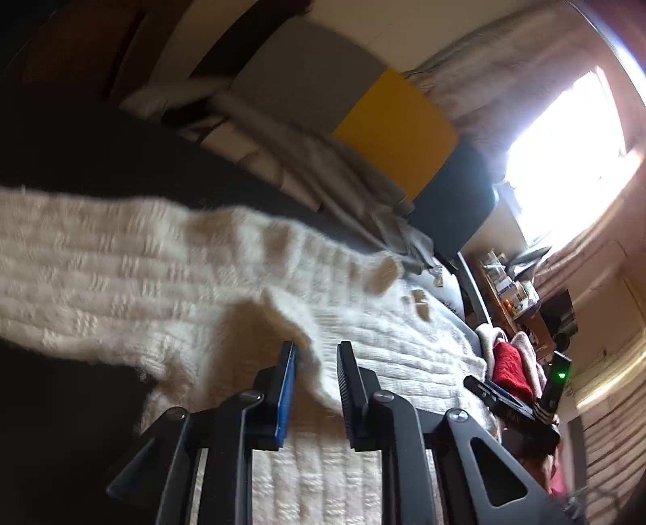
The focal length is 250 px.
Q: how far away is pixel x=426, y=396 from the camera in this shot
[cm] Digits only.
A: 22.0
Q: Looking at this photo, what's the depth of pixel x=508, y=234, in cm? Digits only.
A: 122.1
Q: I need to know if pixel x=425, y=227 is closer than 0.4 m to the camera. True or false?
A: False.
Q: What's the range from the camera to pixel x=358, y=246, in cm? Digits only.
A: 35.9
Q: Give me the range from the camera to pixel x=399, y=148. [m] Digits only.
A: 0.717
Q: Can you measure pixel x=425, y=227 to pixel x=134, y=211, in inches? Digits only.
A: 36.9
